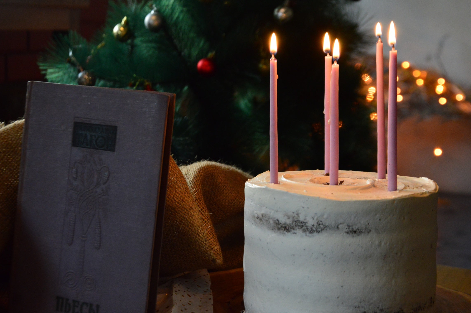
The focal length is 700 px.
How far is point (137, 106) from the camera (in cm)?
61.2
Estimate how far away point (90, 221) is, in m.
0.623
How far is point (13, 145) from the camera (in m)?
0.675
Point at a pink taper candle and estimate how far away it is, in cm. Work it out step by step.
Location: (392, 115)
Edges: (392, 21), (392, 189)
Size in the image = 189 - 21 = 168 px
True size ≈ 14.0 cm
Distance = focal length · true size / size in the image = 700 · 14.0 / 168 = 58.3 cm
